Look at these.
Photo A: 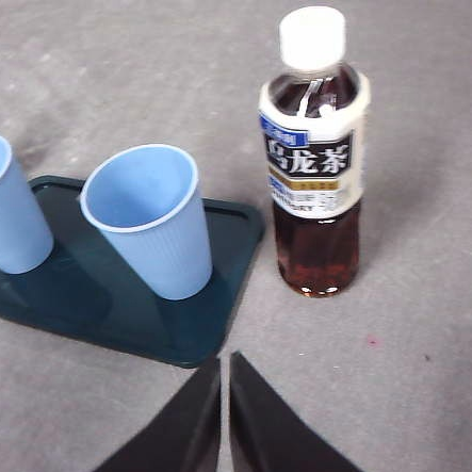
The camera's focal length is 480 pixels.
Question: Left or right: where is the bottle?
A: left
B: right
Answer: B

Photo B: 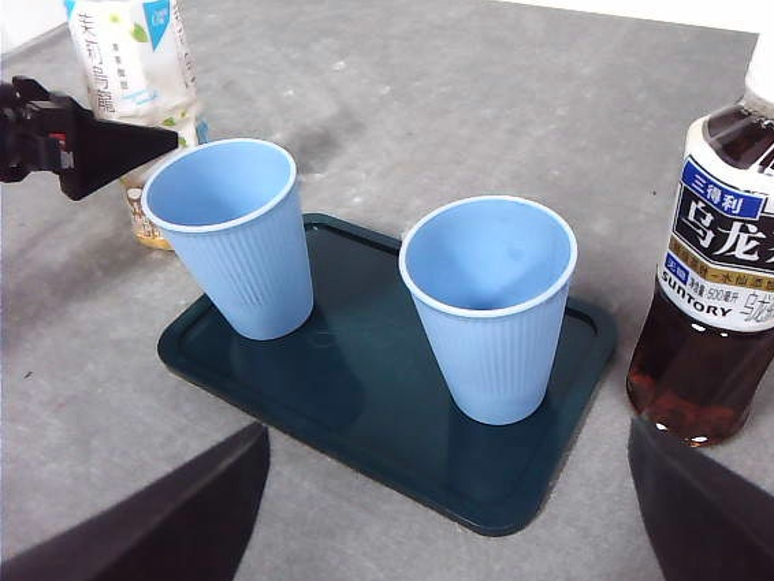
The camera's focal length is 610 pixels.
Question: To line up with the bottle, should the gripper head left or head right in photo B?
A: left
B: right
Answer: B

